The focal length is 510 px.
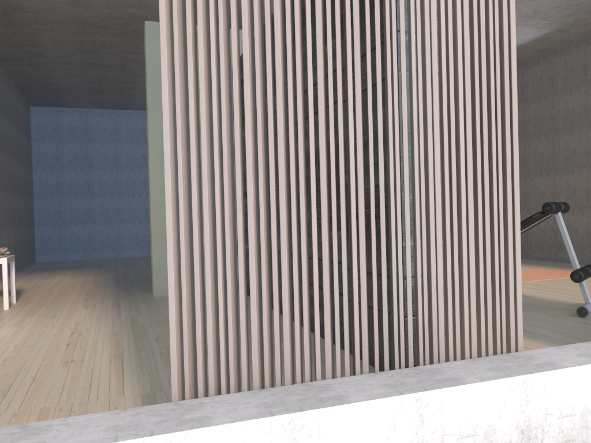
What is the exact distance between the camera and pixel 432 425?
1.28 meters

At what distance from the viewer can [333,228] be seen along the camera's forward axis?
1421 millimetres

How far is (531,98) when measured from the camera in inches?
274

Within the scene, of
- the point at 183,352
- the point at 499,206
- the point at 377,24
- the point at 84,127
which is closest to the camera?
the point at 183,352

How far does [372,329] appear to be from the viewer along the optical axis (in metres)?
2.35

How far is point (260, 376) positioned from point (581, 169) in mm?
6148

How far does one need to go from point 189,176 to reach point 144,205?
877 cm

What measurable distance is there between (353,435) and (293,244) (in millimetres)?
497

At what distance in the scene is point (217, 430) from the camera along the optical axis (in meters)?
1.10

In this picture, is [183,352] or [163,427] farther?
[183,352]

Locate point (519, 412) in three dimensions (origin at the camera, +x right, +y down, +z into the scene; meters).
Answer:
(0.60, 0.51, 1.38)

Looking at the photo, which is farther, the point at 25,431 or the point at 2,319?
the point at 2,319

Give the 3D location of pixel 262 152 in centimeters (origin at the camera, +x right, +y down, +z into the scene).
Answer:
(-9, -18, 135)

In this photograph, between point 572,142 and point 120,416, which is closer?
point 120,416

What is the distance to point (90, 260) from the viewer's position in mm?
9162

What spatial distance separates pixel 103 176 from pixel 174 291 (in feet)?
29.1

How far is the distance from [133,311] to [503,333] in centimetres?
306

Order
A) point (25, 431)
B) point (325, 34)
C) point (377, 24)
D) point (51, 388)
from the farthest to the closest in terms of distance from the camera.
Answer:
point (325, 34) → point (51, 388) → point (377, 24) → point (25, 431)

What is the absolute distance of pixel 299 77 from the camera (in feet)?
4.54

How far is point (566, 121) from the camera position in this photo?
643cm

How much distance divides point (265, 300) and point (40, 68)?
6.80 m

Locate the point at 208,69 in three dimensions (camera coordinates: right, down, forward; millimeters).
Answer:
(-226, -396, 1332)

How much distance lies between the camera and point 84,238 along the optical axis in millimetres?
9357
